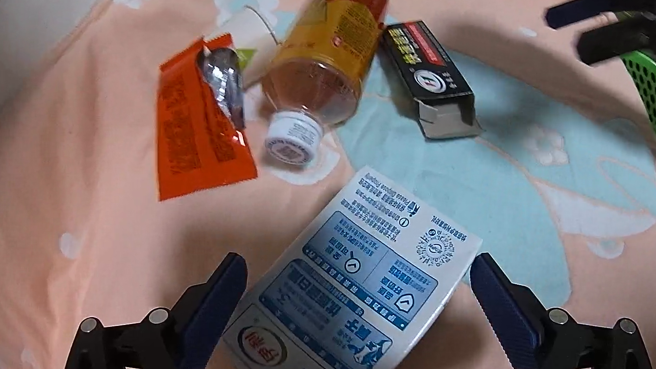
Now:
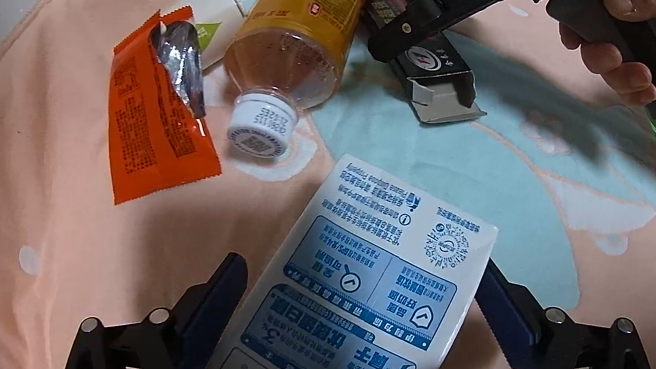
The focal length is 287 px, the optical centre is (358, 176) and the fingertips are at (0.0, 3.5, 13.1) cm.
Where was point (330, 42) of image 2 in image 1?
[350, 70]
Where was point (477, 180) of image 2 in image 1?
[475, 188]
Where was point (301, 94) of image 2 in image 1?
[326, 113]
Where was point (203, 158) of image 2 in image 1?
[242, 164]
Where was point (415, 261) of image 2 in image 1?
[407, 256]
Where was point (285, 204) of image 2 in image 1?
[310, 203]
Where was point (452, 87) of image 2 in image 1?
[457, 107]
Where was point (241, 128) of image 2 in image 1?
[277, 139]
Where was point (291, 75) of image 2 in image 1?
[318, 97]
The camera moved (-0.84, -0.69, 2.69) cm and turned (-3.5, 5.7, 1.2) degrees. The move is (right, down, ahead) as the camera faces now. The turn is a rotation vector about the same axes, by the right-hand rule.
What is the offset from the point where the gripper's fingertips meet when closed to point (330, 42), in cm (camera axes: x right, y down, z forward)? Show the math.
Match in image 1: (350, 70)
Lens distortion: too large to triangulate
Depth: about 12.6 cm
Right of the camera: about -1.3 cm
Down from the camera: about -6.4 cm
Offset = (right, down, depth) - fingertips = (-1.3, -6.4, 12.6) - (0.0, 3.5, 13.1) = (-1.3, -9.9, -0.5) cm
Between the fingers? no
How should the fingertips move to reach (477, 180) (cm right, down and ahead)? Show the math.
Match in image 1: (475, 188)
Lens distortion: small
With the camera's turn undone = (475, 188) rotated by (3.5, -5.7, -1.2) degrees = (443, 168)
Shift in x = 443 - 477 = -34 px
Pixels from centre = 443 - 358 = 85 px
Depth = (focal length * move right - pixels from centre * move ahead) / shift = (287 * (-0.84) - 85 * 2.69) / (-34) = (-241.08 - 228.65) / (-34) = -469.73 / (-34) = 13.8 cm
Right of the camera: about 6.1 cm
Down from the camera: about 0.2 cm
Offset = (right, down, depth) - fingertips = (6.1, 0.2, 13.8) - (0.0, 3.5, 13.1) = (6.1, -3.3, 0.7) cm
Between the fingers? no
